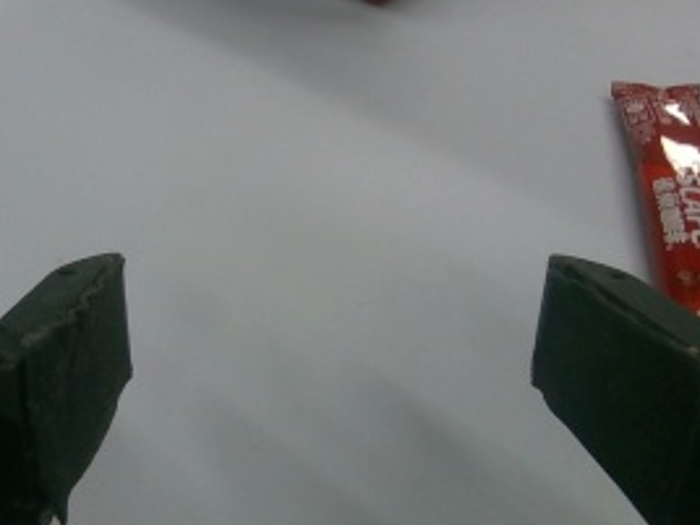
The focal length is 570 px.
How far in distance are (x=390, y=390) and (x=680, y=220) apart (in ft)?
0.294

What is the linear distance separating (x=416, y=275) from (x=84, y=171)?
3.91 inches

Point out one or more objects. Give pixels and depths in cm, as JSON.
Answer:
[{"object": "sachet", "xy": [696, 207], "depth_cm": 16.0}]

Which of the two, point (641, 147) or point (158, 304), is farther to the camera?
point (641, 147)

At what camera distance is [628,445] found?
7.9cm

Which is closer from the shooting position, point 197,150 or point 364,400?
point 364,400

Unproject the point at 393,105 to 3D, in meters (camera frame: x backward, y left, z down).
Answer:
(-0.193, -0.014, -0.053)

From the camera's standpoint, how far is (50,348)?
0.210ft

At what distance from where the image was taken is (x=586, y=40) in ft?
0.760

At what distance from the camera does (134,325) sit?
13.2 cm

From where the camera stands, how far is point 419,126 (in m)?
0.188

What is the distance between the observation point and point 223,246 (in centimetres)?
14.9

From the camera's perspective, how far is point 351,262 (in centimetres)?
15.3

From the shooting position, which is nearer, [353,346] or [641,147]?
[353,346]

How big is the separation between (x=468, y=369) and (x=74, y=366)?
9.5 centimetres

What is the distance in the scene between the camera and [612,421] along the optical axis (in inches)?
3.21

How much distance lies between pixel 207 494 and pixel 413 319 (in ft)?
0.209

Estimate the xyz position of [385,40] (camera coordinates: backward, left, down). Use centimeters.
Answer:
(-21.5, -1.3, -8.4)
